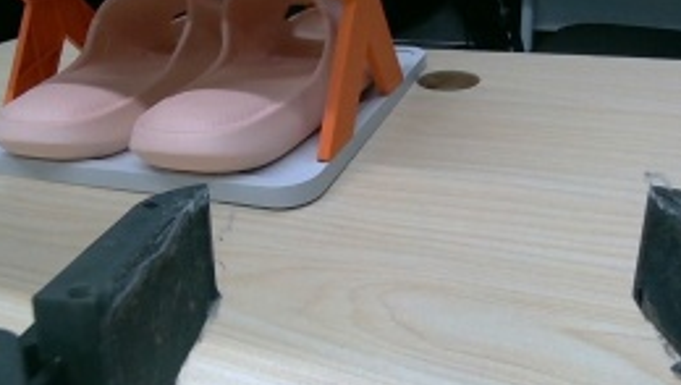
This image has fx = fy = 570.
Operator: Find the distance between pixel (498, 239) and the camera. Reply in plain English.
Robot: It's about 252mm away.
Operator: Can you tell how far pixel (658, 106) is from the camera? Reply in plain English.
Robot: It's about 365mm away.
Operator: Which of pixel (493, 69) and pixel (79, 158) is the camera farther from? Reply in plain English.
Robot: Probably pixel (493, 69).
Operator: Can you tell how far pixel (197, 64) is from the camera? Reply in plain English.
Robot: About 403mm.
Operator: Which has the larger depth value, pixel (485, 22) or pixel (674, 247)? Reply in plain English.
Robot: Pixel (485, 22) is deeper.
